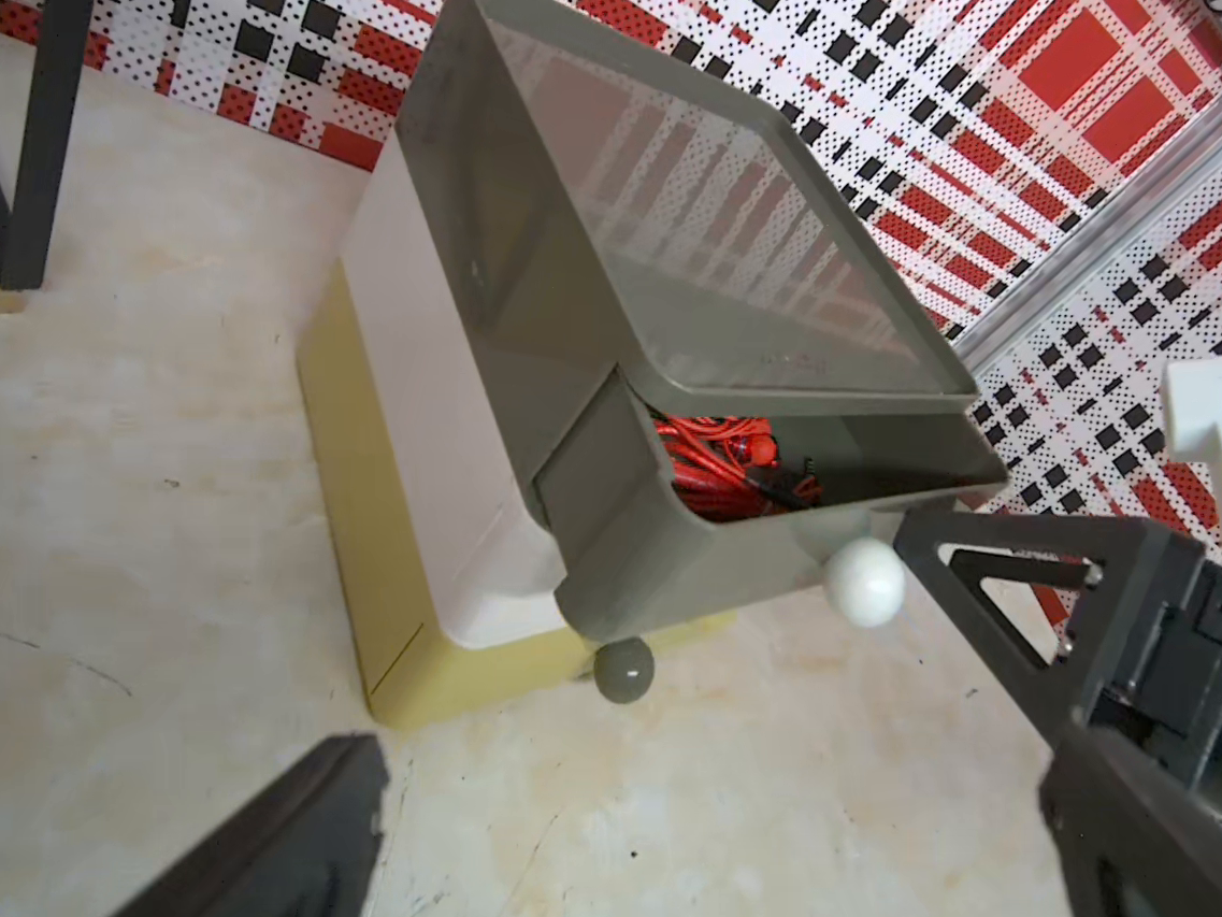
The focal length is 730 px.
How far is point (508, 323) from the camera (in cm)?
24.1
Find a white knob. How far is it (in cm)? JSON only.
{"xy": [864, 571], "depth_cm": 24.1}
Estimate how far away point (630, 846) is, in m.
0.330
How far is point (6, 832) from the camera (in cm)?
22.0
